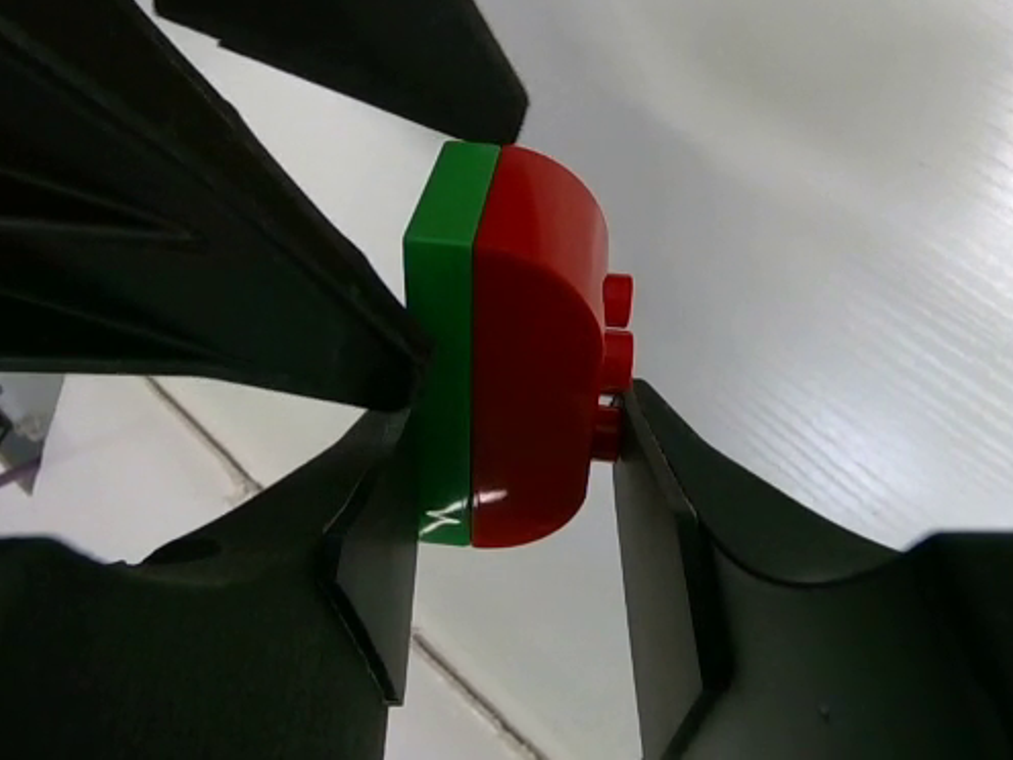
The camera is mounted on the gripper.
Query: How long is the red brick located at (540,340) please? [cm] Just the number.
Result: 6.2
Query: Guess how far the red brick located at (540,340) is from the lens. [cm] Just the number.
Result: 11.4
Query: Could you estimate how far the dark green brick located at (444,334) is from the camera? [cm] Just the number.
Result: 11.4
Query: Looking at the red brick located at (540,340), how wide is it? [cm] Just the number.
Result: 2.4
